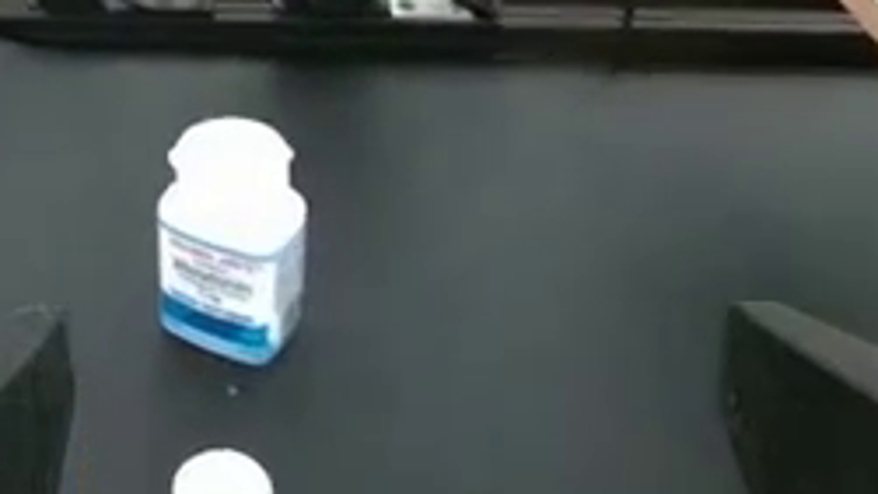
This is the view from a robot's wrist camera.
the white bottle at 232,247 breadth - 5.4 cm
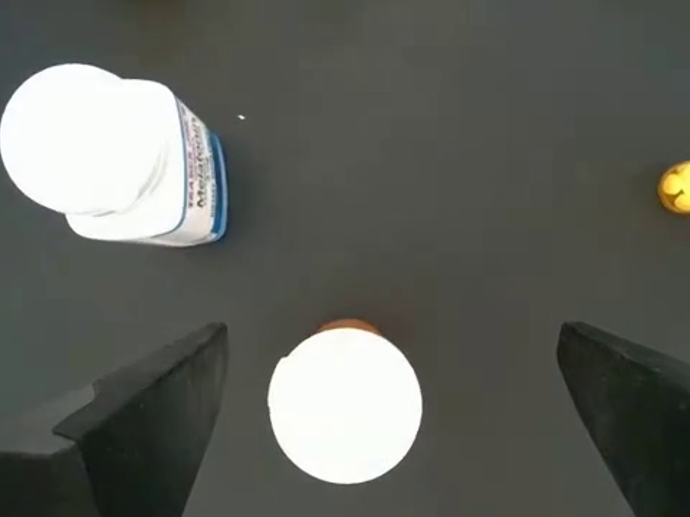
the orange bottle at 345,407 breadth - 4.4 cm
